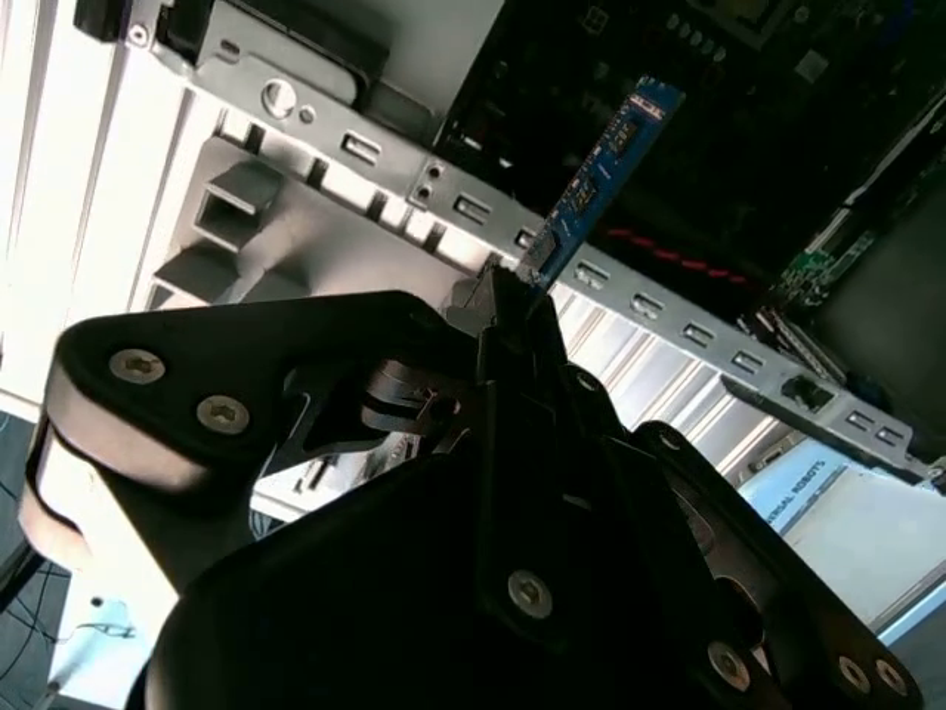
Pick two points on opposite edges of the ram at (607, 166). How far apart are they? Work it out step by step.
Real size: about 5.6 cm
Opposite edges: (530, 281), (665, 83)
Apparent size = sqrt((665 - 530)^2 + (281 - 83)^2) = 240 px
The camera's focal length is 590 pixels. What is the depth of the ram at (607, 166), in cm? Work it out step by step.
Distance = focal length * real size / apparent size = 590 * 5.6 / 240 = 13.8 cm
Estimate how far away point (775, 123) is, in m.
0.311
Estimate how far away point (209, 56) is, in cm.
16.3
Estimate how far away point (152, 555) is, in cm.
6.8
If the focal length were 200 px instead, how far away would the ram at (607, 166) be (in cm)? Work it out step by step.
Distance = focal length * real size / apparent size = 200 * 5.6 / 240 = 4.7 cm
